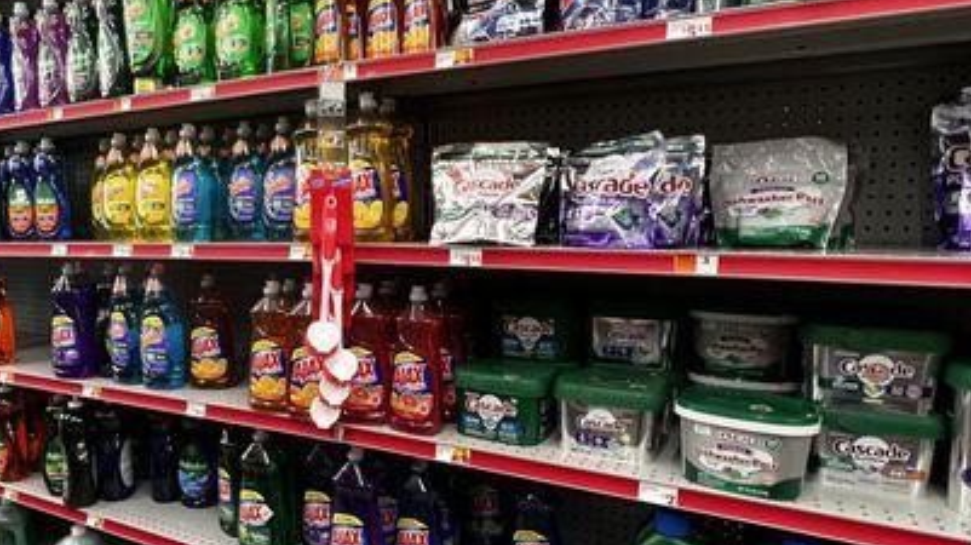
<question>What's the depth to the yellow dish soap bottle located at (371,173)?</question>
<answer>1254 mm.</answer>
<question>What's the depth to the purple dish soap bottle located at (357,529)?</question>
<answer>1298 mm.</answer>
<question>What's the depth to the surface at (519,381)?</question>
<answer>1141 mm.</answer>
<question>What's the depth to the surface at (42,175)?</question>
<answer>1729 mm.</answer>
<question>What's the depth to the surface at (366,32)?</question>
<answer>1319 mm.</answer>
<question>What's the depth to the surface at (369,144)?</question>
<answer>1274 mm.</answer>
